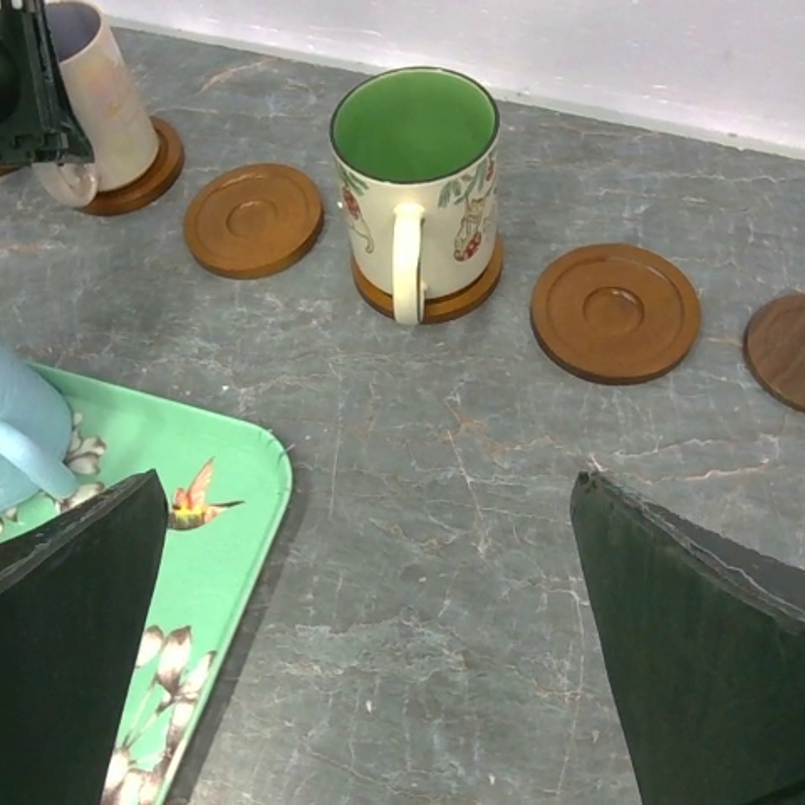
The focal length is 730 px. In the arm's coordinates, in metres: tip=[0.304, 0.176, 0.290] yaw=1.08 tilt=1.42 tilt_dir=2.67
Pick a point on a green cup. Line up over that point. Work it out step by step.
Green cup: at (415, 186)
Where the gripper would land: (430, 697)
Gap right in the image ≈ 0.006 m, after correcting for the viewing angle (in raw pixels, the point is left of the landing spot)
Gap up in the image ≈ 0.250 m
Image right, in the arm's axes = (cos(yaw), sin(yaw)) = (cos(1.08), sin(1.08)) = (0.471, 0.882)
Image up, in the arm's axes = (-sin(yaw), cos(yaw)) = (-0.882, 0.471)
Move = gap right × image right + gap up × image up = 0.006 × (0.471, 0.882) + 0.250 × (-0.882, 0.471) = (-0.218, 0.123) m
Goal = tip + move = (0.304, 0.176) + (-0.218, 0.123) = (0.086, 0.299) m
Distance to move = √((-0.218)² + 0.123²) = 0.250 m
Lined up before moving (within 0.02 m)? 0.250 ≥ 0.02, so no
